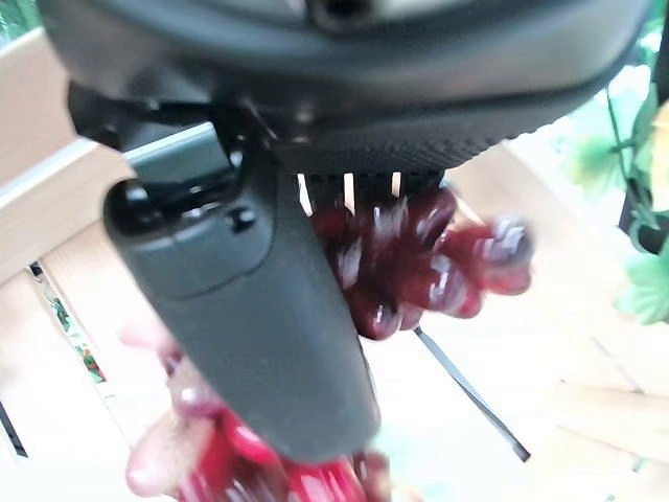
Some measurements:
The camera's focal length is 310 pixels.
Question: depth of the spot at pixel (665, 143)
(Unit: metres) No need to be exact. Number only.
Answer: 0.16

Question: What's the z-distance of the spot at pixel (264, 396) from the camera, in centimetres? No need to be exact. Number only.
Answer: 7

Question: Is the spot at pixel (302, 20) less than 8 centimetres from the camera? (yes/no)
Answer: Yes

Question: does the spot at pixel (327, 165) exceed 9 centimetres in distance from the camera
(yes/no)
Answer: No

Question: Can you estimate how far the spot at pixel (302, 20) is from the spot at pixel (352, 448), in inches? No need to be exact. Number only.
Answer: 4

